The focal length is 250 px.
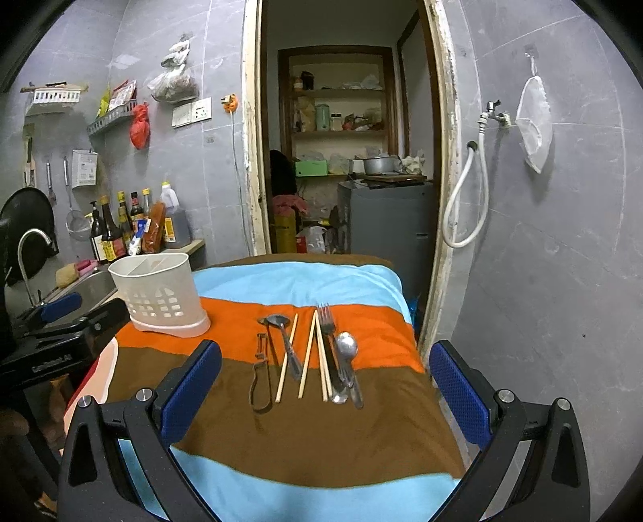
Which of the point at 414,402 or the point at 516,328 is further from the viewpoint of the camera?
the point at 516,328

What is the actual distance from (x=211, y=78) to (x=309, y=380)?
3.250ft

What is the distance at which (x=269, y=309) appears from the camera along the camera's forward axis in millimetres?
443

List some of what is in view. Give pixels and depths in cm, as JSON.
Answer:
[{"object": "white slotted caddy", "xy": [160, 297], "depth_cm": 32.3}]

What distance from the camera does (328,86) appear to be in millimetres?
1707

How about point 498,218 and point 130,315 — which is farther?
point 498,218

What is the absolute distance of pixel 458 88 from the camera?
0.61 meters

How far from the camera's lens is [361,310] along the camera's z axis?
435mm

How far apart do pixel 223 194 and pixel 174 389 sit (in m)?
0.88

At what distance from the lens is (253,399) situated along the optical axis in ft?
0.84

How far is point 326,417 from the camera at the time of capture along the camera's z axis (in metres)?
0.23

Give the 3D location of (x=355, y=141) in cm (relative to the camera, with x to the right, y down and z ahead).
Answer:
(27.7, -112.4, 193.7)

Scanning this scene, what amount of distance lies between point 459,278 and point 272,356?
86.6cm

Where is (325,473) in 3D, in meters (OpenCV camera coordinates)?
(0.002, 0.188, 0.172)

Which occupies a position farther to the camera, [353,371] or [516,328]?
[516,328]

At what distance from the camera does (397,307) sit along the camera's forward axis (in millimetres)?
463

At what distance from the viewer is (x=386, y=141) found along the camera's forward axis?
183.3 cm

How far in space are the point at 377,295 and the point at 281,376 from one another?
10.17 inches
